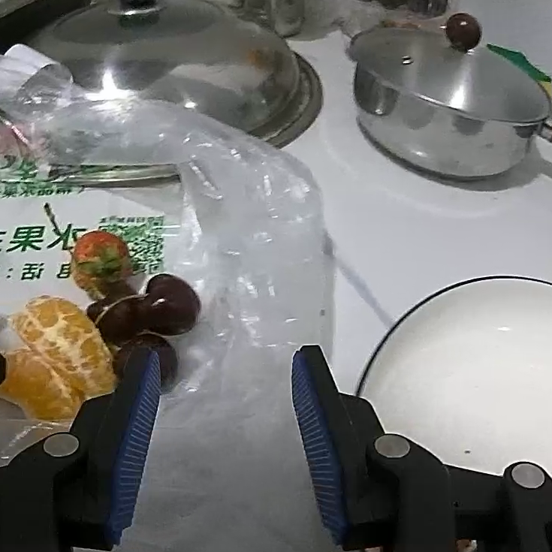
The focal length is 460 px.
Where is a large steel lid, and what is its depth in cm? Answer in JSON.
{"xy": [187, 52], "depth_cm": 33.3}
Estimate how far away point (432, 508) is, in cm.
6.1
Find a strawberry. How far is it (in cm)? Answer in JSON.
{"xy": [104, 265], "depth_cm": 21.5}
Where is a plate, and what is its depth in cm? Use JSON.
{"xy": [492, 374], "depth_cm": 18.7}
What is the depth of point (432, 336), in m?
0.19
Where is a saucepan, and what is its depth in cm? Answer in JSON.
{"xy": [454, 113], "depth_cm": 26.1}
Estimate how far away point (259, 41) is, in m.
0.36
